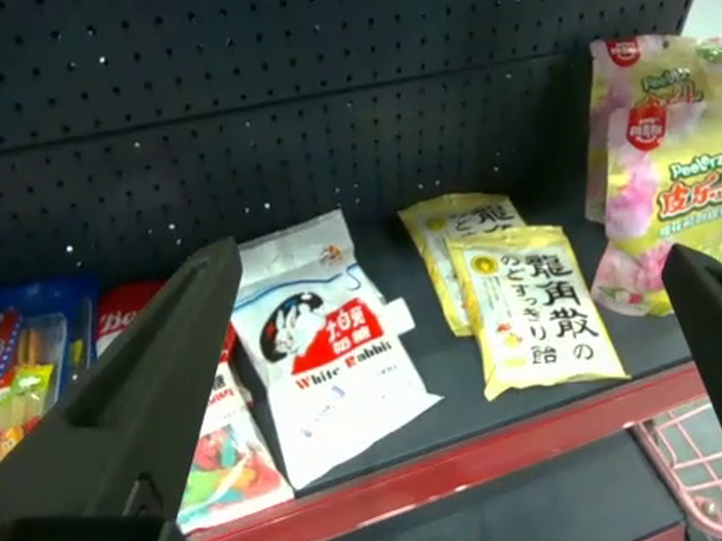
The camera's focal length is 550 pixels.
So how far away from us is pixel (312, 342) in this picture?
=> 47.8 cm
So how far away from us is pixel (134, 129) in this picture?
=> 50.4 cm
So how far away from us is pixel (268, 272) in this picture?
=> 52.4 cm
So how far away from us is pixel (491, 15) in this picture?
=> 51.9 cm
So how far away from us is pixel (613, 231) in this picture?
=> 48.3 cm
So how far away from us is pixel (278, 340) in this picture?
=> 47.7 cm
